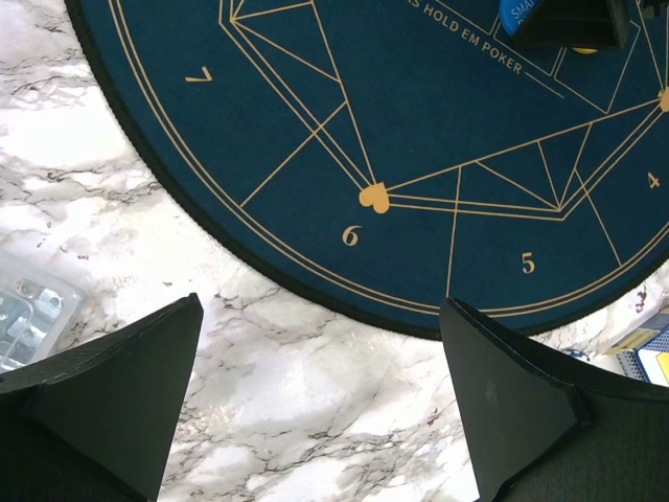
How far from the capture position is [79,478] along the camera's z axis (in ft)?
0.263

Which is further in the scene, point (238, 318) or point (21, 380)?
point (238, 318)

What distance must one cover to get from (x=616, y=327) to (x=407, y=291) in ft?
0.658

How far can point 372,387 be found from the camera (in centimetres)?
30.2

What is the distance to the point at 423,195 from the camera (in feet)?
1.018

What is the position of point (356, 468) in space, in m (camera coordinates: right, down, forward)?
(0.014, 0.155, 0.299)

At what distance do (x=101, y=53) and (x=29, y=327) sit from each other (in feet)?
0.582

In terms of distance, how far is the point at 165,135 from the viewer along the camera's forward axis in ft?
0.884

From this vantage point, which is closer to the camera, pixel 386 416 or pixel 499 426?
pixel 499 426

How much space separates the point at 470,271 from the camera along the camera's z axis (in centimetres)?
31.8

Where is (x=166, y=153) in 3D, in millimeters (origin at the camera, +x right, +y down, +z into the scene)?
(-113, -68, 269)

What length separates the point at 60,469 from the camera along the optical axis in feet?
0.245

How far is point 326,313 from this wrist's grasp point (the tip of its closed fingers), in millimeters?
148

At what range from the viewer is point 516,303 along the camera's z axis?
1.070ft

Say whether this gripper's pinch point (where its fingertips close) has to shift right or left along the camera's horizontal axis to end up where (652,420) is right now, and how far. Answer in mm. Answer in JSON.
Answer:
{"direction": "right", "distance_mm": 46}

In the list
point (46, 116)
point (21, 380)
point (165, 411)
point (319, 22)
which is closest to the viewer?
point (21, 380)

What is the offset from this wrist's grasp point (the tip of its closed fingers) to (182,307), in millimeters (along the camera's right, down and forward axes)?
(-44, -2, -15)

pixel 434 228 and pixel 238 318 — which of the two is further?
pixel 434 228

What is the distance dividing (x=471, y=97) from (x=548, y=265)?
0.487 feet

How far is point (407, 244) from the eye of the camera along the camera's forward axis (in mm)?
306

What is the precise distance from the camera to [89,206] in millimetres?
262

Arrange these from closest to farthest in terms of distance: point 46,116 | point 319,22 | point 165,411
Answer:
point 165,411
point 46,116
point 319,22

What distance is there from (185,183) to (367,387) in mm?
192

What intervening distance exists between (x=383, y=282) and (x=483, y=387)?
19.2 centimetres

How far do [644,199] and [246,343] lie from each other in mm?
360

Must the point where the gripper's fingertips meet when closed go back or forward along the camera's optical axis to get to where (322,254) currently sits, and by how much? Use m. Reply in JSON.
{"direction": "forward", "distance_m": 0.143}

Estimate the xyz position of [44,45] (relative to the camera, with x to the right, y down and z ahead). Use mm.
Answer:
(-187, -134, 257)
